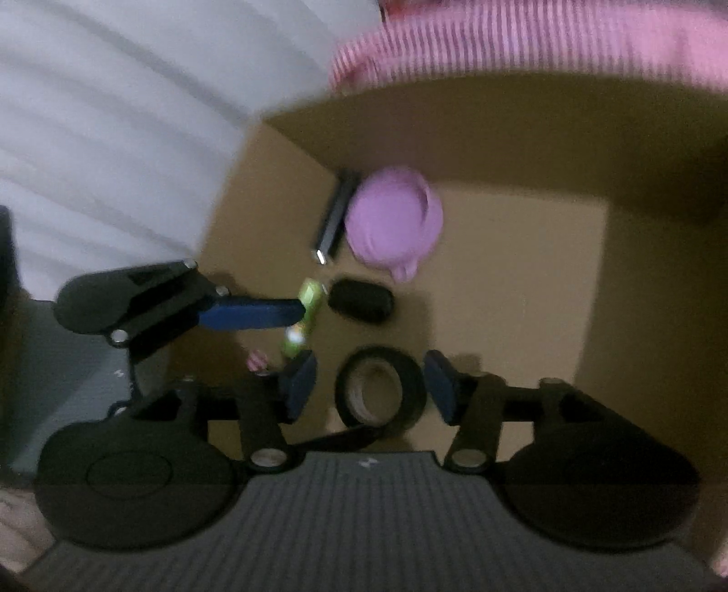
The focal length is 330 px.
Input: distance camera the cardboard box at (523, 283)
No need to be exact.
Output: about 217 mm
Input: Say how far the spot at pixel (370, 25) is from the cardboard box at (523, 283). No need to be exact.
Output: about 1399 mm
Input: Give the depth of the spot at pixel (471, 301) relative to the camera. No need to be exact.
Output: about 236 mm
